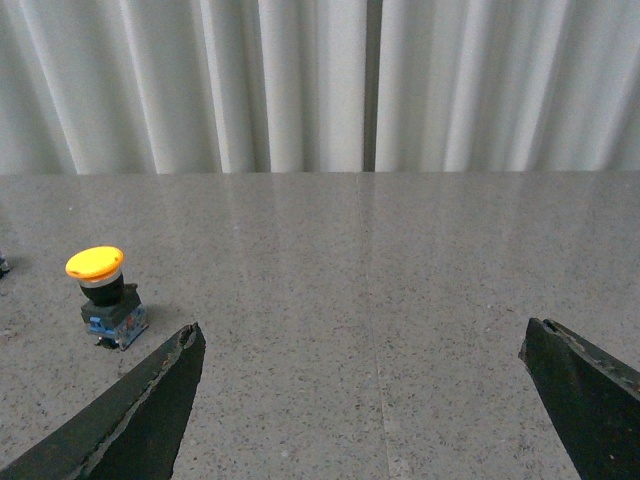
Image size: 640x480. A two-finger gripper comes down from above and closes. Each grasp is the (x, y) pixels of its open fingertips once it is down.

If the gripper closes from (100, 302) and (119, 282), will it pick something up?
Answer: No

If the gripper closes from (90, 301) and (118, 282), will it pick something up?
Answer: No

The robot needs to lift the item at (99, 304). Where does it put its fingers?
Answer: [[62, 304], [145, 278]]

